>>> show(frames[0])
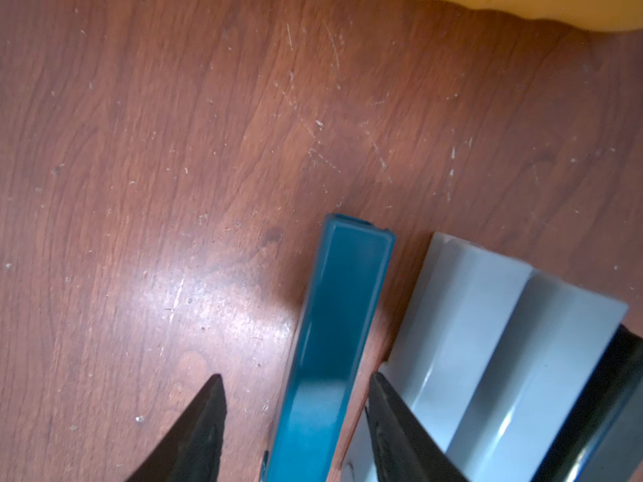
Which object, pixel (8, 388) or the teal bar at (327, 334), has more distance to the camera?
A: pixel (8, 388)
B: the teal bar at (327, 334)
A
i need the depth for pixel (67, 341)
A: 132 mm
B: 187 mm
A
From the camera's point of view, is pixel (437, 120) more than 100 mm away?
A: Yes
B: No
A
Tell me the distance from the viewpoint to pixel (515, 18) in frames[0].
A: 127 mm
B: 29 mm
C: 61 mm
A
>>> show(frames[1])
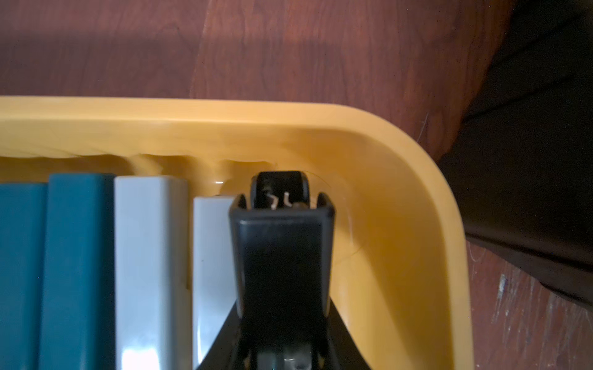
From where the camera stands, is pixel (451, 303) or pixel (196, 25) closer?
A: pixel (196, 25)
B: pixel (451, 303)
B
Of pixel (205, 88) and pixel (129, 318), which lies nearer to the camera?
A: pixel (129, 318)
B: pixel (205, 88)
A
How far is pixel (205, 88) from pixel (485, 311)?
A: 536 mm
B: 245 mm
B
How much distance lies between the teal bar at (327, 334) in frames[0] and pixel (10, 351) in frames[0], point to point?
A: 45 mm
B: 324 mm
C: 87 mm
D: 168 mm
D
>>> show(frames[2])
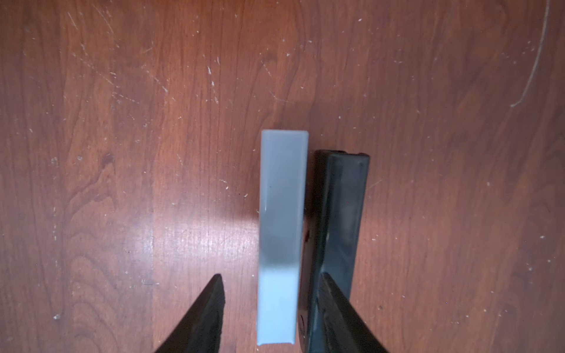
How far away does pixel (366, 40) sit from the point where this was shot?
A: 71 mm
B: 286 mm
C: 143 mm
C
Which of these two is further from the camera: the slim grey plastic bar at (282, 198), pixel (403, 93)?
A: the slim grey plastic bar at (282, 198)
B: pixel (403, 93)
B
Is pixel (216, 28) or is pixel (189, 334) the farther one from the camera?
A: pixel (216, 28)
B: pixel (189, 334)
A
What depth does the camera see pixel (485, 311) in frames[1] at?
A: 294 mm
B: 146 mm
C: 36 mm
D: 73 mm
B
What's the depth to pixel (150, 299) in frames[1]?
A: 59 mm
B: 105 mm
B
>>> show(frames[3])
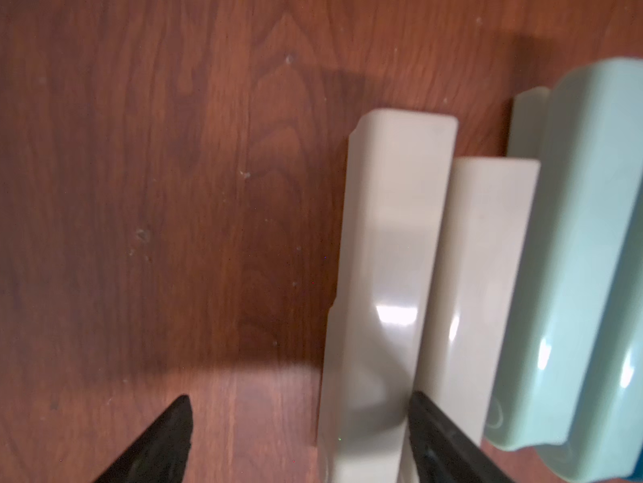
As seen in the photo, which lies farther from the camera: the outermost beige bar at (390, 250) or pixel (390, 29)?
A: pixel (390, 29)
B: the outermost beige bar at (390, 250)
A
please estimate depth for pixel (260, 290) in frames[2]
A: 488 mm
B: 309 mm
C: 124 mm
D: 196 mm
C
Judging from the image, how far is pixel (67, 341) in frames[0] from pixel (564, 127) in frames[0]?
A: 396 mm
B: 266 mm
B
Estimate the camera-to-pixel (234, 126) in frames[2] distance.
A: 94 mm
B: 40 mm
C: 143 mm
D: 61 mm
C
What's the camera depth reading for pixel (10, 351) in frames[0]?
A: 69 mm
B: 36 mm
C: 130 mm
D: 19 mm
C
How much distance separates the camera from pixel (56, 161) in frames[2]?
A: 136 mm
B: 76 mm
A
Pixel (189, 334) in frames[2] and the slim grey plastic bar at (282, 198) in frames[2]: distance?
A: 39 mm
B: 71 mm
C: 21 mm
B
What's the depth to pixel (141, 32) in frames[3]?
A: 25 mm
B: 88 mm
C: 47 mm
B
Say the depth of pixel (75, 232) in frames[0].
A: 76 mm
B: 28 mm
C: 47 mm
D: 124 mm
D
